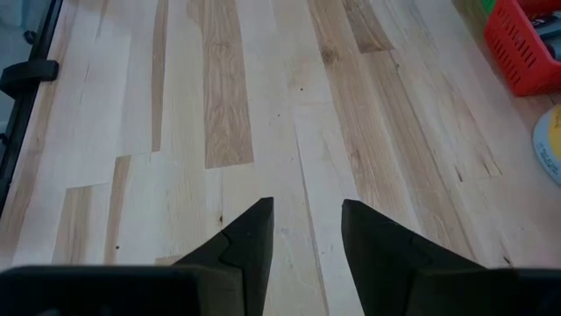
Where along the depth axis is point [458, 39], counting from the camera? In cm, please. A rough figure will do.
32

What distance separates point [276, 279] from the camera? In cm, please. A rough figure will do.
22

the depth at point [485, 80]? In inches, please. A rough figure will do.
12

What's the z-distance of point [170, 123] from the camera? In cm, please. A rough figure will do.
29

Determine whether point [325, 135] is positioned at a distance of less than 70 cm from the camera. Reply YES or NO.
YES

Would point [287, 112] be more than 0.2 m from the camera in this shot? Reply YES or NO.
YES

